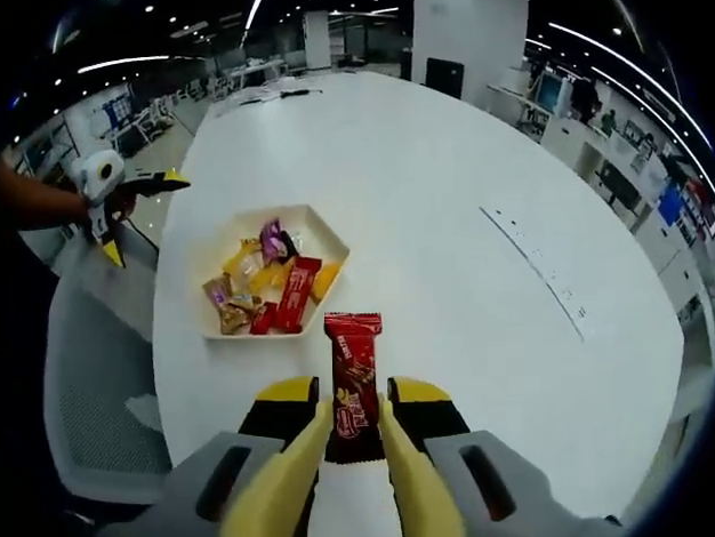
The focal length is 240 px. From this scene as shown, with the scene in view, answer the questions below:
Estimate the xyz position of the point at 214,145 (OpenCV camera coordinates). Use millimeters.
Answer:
(-460, -398, 605)

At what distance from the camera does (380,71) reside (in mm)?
3709

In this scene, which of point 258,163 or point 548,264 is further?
point 258,163

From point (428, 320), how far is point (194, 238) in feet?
1.303

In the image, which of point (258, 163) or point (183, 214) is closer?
point (183, 214)

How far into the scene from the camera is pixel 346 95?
84.4 centimetres

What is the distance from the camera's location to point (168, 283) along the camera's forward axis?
0.984ft

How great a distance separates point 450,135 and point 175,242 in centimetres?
72.6

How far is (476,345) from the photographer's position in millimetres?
245

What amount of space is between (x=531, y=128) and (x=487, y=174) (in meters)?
2.928

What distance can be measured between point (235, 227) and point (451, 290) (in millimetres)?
320

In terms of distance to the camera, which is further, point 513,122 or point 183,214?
point 513,122

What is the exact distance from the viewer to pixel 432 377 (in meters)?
0.227

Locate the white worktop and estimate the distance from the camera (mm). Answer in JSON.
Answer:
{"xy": [451, 221], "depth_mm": 364}

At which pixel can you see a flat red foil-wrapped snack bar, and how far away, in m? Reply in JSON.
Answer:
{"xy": [354, 381], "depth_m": 0.128}

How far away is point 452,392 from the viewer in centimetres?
21.6

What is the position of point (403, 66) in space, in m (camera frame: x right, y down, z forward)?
(0.666, -2.887, 2.510)

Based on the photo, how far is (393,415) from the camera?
7.4cm

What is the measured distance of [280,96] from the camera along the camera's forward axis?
0.898 meters
